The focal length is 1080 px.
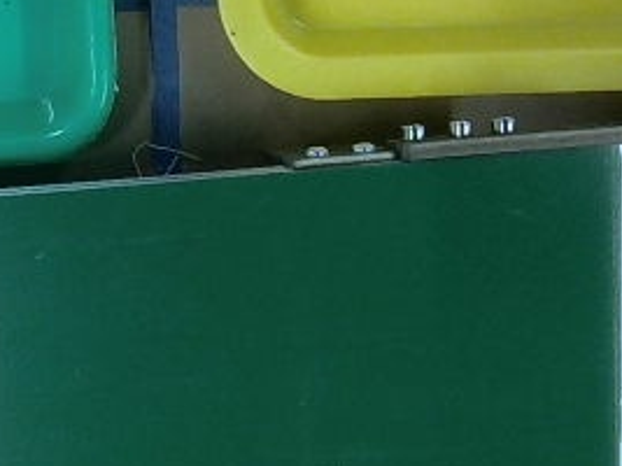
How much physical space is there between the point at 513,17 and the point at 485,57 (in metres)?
0.034

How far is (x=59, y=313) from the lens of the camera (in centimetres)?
33.6

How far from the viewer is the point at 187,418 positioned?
347mm

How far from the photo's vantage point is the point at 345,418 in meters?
0.354

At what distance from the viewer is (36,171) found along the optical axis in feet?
1.290

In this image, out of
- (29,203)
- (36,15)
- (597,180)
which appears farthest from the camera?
(36,15)

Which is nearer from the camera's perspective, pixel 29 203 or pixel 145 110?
pixel 29 203

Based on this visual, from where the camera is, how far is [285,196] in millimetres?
341

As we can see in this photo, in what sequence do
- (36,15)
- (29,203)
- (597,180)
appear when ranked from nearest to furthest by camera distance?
(29,203) → (597,180) → (36,15)

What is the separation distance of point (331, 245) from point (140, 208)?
0.061m

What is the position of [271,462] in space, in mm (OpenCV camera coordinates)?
(-13, 75, 353)

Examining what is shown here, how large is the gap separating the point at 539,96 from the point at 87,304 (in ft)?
0.607

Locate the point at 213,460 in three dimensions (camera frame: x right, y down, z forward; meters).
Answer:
(-0.032, 0.074, 0.350)

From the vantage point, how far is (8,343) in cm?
33.5

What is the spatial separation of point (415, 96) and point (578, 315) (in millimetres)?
91

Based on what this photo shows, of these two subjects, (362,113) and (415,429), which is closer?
(415,429)

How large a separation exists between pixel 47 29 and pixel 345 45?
0.105 metres

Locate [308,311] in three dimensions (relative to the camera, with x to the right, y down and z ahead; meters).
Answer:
(-0.001, 0.025, 0.348)

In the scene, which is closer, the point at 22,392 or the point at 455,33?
the point at 22,392

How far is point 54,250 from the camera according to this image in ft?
1.093

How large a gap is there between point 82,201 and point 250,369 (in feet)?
0.249

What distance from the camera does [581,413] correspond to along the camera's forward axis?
0.365 m

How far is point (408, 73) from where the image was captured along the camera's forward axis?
1.246 ft
